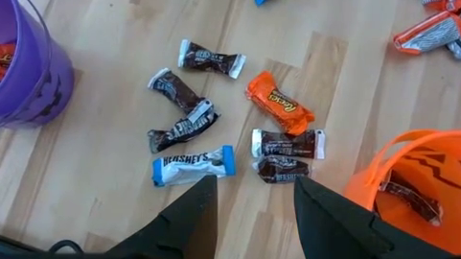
Q1. Describe the dark brown candy bar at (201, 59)'s position with the gripper's fingertips as the reference point: three values x, y, z in centimeters, camera axes x right, y down, z forward.
A1. (-4.0, -10.3, 23.5)

